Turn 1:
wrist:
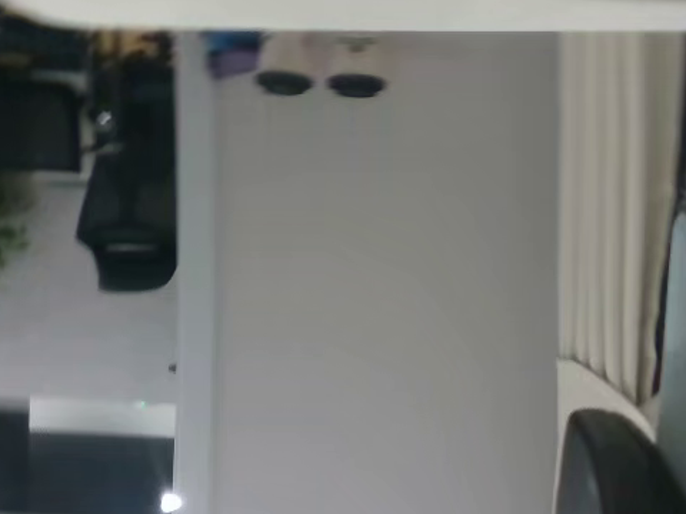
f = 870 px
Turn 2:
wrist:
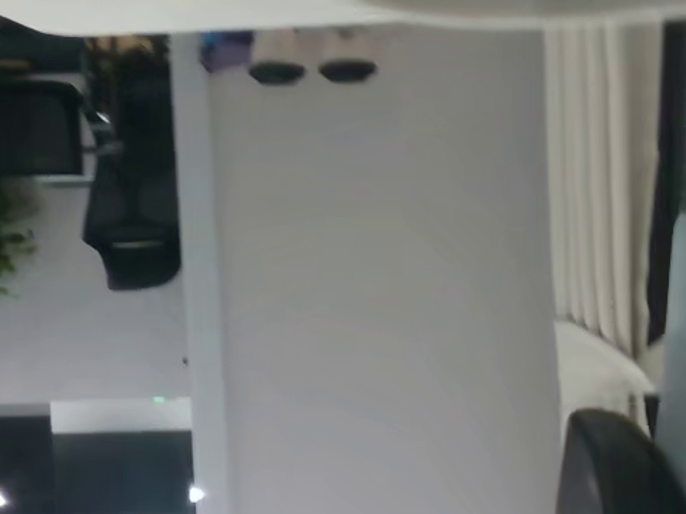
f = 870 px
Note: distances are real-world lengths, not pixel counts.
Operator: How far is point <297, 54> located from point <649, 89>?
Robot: Around 0.59 m
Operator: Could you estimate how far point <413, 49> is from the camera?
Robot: Around 1.44 m
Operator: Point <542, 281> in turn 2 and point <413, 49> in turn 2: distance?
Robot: Around 0.44 m
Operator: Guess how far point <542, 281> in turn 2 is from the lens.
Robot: Around 1.44 m
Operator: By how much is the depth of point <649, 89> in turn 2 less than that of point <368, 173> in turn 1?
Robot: 0.47 m
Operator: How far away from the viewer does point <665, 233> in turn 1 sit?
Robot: Around 0.95 m
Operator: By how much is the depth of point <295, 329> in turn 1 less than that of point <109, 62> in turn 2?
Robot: 1.76 m
